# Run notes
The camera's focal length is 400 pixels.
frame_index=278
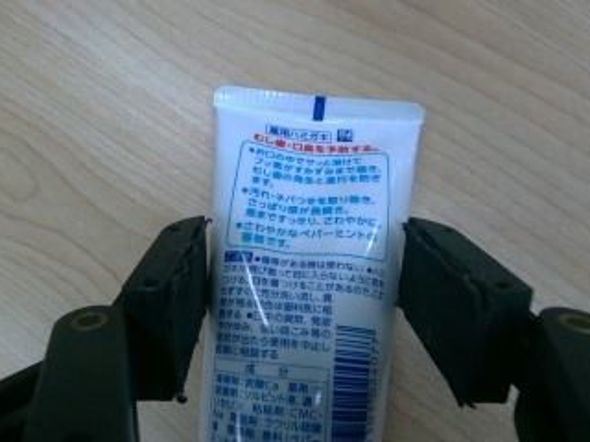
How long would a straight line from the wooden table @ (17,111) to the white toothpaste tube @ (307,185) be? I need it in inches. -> approx. 4 in
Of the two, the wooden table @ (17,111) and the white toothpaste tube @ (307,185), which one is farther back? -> the wooden table
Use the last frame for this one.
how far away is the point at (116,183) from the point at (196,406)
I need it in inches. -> approx. 3 in
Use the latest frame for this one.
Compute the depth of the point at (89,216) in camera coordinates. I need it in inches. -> approx. 5 in
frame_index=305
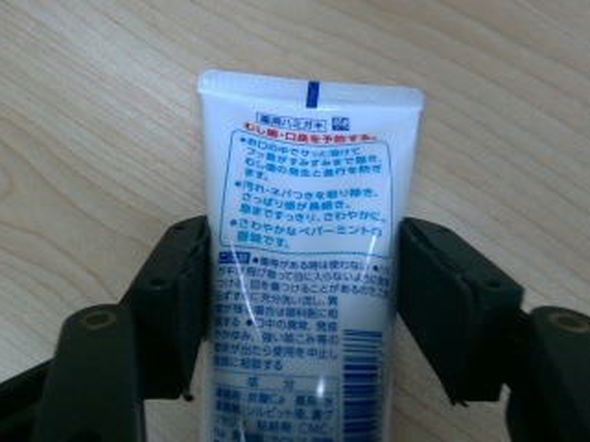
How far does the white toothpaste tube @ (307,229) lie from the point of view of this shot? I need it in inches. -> approx. 3 in
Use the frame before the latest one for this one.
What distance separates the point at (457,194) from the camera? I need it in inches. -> approx. 5 in
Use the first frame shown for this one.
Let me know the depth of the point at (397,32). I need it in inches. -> approx. 5 in
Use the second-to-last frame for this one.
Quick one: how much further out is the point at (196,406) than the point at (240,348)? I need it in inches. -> approx. 1 in
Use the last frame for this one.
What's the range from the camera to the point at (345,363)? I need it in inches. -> approx. 3 in
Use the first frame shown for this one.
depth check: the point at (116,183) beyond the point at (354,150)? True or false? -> true
